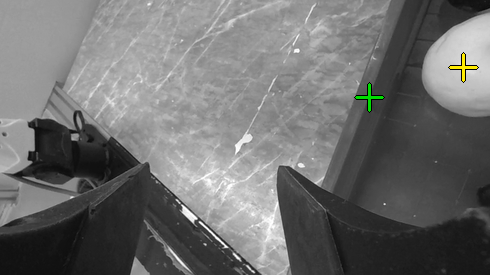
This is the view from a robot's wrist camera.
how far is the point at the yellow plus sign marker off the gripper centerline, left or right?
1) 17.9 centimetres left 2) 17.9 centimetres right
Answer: 2) 17.9 centimetres right
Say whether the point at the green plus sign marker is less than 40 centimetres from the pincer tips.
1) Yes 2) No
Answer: 1) Yes
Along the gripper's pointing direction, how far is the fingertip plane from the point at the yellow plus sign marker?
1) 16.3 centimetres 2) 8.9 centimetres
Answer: 2) 8.9 centimetres
